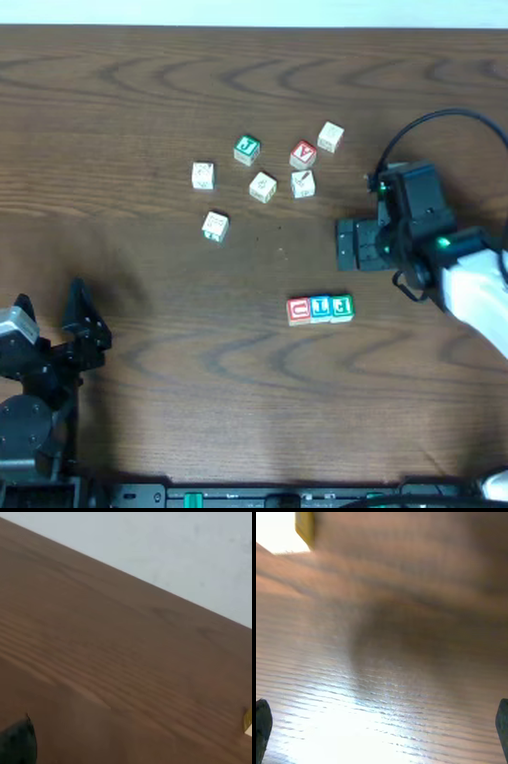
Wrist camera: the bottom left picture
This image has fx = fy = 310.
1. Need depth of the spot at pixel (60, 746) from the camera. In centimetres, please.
The distance between the lens and the spot at pixel (60, 746) is 27.3 cm.
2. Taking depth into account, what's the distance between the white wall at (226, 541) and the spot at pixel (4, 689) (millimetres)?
The distance from the white wall at (226, 541) to the spot at pixel (4, 689) is 439 mm.
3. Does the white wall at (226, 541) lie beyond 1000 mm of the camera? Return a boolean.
false
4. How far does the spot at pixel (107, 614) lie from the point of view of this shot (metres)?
Measured from the camera, the spot at pixel (107, 614) is 0.469 m away.
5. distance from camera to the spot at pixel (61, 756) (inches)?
Relative to the camera, the spot at pixel (61, 756) sits at a depth of 10.5 in.
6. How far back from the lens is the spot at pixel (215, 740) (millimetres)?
The distance from the camera to the spot at pixel (215, 740) is 335 mm.
